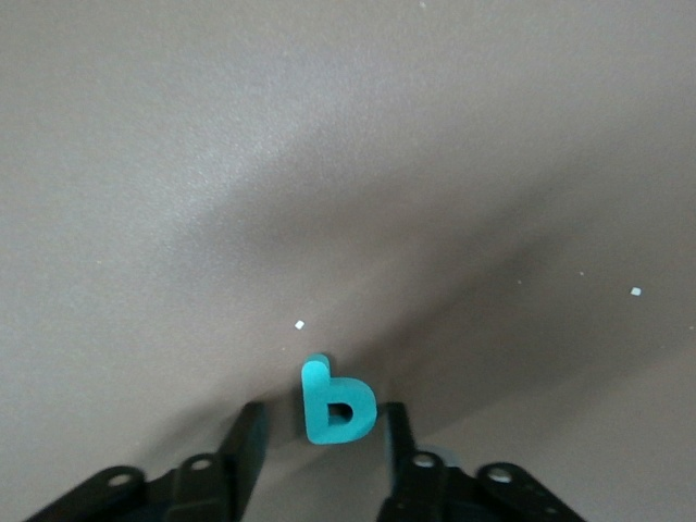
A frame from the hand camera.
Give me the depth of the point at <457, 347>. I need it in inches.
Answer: Depth: 6.1 inches.
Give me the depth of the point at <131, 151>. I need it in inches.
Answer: Depth: 5.5 inches.
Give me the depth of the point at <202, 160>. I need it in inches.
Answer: Depth: 5.5 inches.
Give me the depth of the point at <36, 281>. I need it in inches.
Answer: Depth: 5.7 inches.
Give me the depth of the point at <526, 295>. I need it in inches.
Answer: Depth: 6.0 inches.
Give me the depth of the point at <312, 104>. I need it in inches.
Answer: Depth: 5.5 inches.
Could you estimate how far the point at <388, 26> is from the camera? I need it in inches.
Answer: It's roughly 5.3 inches from the lens.
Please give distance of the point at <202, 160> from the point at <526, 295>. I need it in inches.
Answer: I get 4.8 inches.
